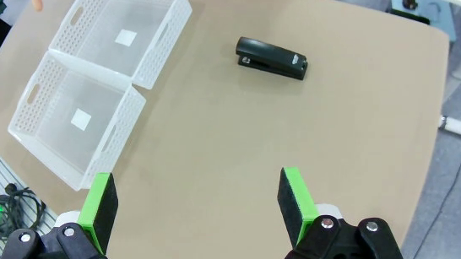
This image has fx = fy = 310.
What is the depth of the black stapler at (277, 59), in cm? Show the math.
Physical size ≈ 11.8 cm
Endpoints: (235, 49), (307, 66)
Size in pixels = √((307 - 235)² + (66 - 49)²) = 74 px
Distance = focal length · physical size / size in pixels = 310 · 11.8 / 74 = 49.4 cm
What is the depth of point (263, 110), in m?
0.488
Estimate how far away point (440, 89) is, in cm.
37.5
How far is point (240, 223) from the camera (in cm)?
43.1
